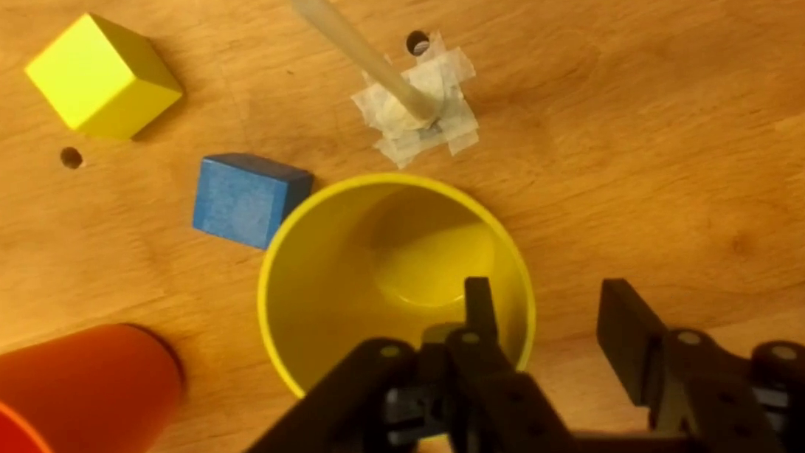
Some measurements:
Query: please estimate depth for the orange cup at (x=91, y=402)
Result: The orange cup at (x=91, y=402) sits about 0.195 m away.
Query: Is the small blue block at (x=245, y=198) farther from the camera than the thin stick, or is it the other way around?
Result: The small blue block sits farther back.
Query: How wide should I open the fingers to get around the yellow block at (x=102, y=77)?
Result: Maybe 0.045 m.
